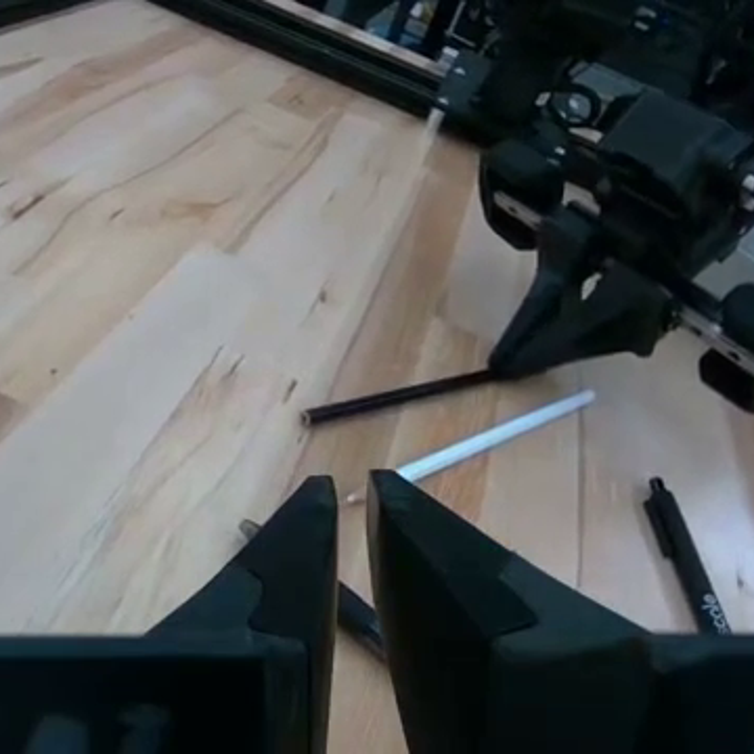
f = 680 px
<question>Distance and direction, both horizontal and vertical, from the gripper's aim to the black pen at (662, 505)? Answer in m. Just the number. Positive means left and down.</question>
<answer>(-0.162, +0.102)</answer>
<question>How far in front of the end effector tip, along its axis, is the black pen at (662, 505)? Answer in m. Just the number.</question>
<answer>0.175</answer>
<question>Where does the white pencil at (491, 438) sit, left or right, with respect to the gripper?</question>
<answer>right</answer>
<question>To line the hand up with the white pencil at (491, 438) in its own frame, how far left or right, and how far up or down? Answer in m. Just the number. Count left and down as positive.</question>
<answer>(-0.084, +0.076)</answer>
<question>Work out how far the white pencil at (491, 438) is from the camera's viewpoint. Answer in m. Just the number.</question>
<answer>0.314</answer>
